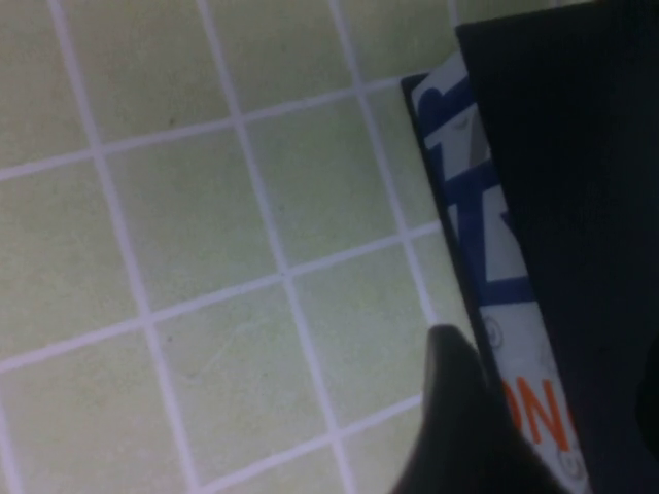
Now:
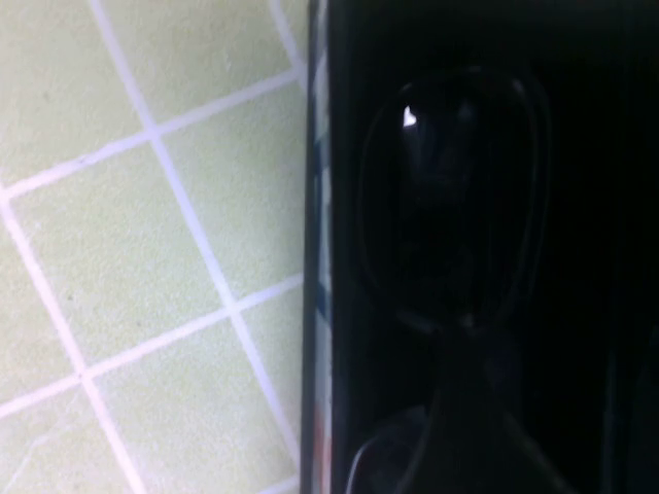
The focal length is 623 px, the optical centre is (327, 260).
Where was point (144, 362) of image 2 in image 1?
[334, 270]
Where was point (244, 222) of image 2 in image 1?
[420, 168]
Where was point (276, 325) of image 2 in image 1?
[438, 254]
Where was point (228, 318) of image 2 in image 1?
[401, 243]
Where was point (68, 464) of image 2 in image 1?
[263, 351]
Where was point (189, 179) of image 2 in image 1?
[382, 129]
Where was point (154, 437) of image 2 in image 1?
[336, 336]
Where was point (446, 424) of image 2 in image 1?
on the gripper
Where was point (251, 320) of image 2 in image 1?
[419, 247]
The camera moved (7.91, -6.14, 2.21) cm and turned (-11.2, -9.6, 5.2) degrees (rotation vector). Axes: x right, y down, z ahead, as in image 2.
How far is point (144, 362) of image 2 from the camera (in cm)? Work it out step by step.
In image 1: (334, 270)
Lens distortion: small
Without the rotation = (334, 270) rotated by (11.2, 9.6, -5.2) degrees = (436, 140)
Shift in x = 436 - 144 = 292 px
Pixels from centre = 436 - 327 = 109 px
Depth = (focal length * move right - pixels from centre * move ahead) / shift = (623 * 7.91 - 109 * 2.21) / 292 = (4927.93 - 240.89) / 292 = 4687.04 / 292 = 16.1 cm
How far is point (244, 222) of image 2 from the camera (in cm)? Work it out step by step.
In image 1: (420, 168)
Lens distortion: small
Without the rotation = (420, 168) rotated by (11.2, 9.6, -5.2) degrees = (523, 17)
Shift in x = 523 - 244 = 279 px
Pixels from centre = 523 - 327 = 196 px
Depth = (focal length * move right - pixels from centre * move ahead) / shift = (623 * 7.91 - 196 * 2.21) / 279 = (4927.93 - 433.16) / 279 = 4494.77 / 279 = 16.1 cm
